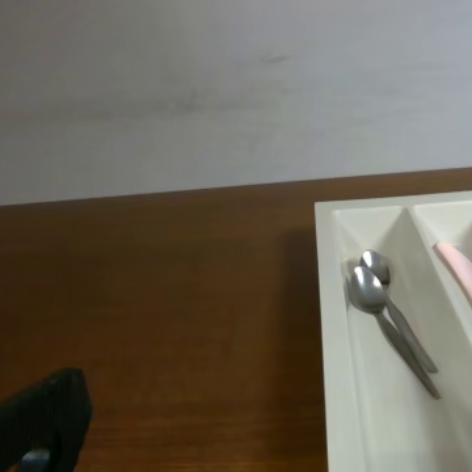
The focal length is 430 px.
How far is it, along the gripper's heading, from the fingertips to the tray at (x=401, y=432)? (in cm) Just the number.
11
does the gripper need to shift left to line up with the tray at (x=401, y=432)
(yes/no)
no
I need the distance between the fingertips and the pink utensil at (x=471, y=279). (in cm) Just the number.
33
How much more forward travel do the fingers need to be level with the spoon at (x=373, y=261)? (in cm) Just the number.
27
Figure out whether the spoon at (x=373, y=261) lies left or right of the hand.
right
